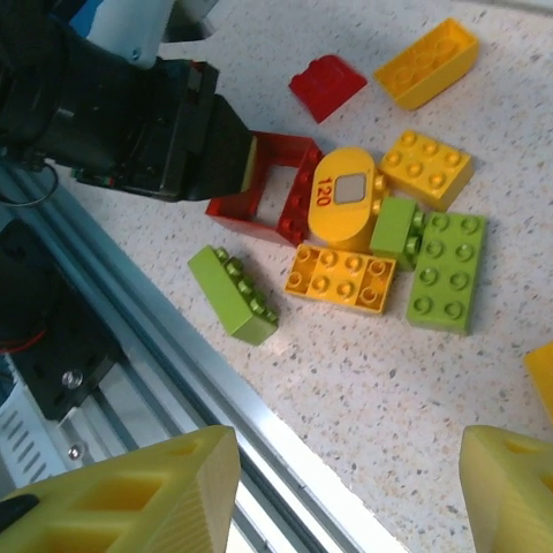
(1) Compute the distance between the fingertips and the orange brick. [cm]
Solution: From the end effector fingertips to the orange brick it is 17.1 centimetres.
